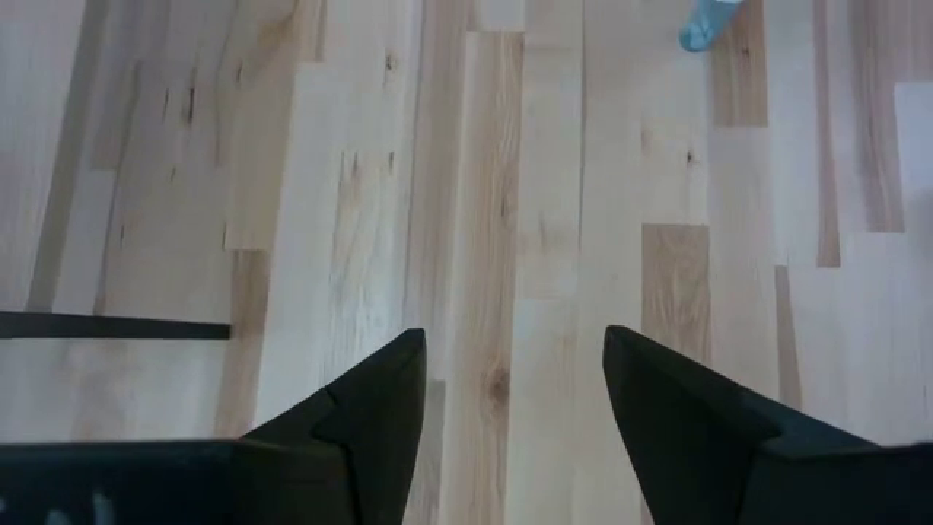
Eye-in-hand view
How does the arm need to move the fingertips, in the gripper frame, to reach the small bottle?
A) right: 152 mm, up: 92 mm, forward: 281 mm
B) left: 152 mm, down: 92 mm, forward: 281 mm
C) right: 152 mm, down: 92 mm, forward: 281 mm
D) left: 152 mm, up: 92 mm, forward: 281 mm
A)
